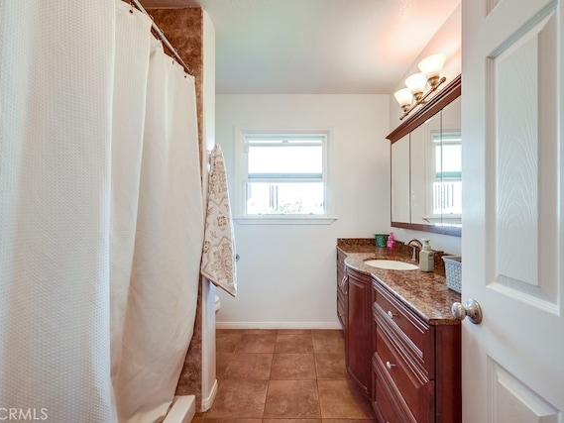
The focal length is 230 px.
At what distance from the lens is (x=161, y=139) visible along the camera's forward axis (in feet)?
3.79

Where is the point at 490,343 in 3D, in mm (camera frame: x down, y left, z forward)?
(340, -539, 566)

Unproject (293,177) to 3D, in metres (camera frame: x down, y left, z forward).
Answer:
(-0.36, -0.14, 2.48)

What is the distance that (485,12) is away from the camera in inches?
23.3

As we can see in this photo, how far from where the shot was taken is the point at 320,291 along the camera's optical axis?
2.38 meters

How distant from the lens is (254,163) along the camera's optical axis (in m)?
2.51

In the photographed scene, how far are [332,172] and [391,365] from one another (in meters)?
1.75

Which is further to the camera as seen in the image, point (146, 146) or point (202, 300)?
point (202, 300)

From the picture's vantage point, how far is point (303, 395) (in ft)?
4.93

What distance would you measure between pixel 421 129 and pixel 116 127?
72.0 inches

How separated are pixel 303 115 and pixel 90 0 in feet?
6.23

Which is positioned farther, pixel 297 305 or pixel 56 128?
pixel 297 305

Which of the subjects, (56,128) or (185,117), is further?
(185,117)

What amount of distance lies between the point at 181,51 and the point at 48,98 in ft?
3.45

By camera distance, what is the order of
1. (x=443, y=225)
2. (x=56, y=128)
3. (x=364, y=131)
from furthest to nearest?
(x=364, y=131)
(x=443, y=225)
(x=56, y=128)

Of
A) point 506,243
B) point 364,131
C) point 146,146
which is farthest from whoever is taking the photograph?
point 364,131

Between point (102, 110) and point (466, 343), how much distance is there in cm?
131

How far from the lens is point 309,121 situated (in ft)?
7.94

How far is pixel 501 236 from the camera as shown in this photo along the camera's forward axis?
541 millimetres

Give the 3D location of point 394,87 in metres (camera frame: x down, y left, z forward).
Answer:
(-1.21, -1.10, 2.20)

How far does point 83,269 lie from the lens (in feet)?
2.30

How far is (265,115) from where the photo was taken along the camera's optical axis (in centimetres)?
244

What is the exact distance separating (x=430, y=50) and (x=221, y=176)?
170cm
